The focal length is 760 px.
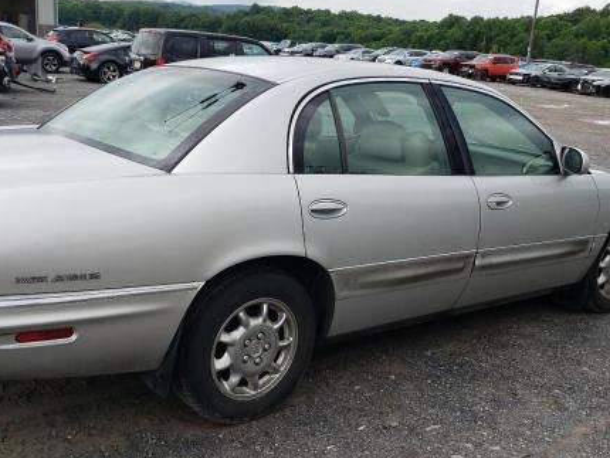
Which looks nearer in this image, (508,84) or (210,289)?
(210,289)

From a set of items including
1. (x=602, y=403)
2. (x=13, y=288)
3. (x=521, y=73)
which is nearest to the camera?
(x=13, y=288)

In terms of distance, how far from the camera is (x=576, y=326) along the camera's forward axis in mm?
4883

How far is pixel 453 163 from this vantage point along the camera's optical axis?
3967mm

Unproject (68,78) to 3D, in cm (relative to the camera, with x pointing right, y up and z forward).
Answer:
(-709, 451, 2256)

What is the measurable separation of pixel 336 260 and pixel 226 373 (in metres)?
0.70

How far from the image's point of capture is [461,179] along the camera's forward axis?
13.0ft

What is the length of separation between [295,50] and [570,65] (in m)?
18.0

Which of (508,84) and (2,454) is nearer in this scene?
(2,454)

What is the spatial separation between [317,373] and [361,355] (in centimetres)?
37

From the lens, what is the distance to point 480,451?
10.7 feet

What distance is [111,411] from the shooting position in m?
3.33

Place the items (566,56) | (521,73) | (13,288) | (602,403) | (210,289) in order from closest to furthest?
(13,288), (210,289), (602,403), (521,73), (566,56)

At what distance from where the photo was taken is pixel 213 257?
9.67 ft

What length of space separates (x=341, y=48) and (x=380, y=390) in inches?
1958

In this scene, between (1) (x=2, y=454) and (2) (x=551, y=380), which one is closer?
(1) (x=2, y=454)

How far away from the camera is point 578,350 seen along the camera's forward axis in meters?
4.49

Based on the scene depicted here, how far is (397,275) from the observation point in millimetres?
3668

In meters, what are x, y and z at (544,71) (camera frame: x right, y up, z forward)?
(11.76, 7.75, 38.22)

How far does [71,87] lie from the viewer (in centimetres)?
1962

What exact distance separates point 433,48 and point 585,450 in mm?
75412

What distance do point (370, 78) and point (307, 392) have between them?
158 cm

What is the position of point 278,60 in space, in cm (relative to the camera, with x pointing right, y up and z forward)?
(-13, 85, 387)
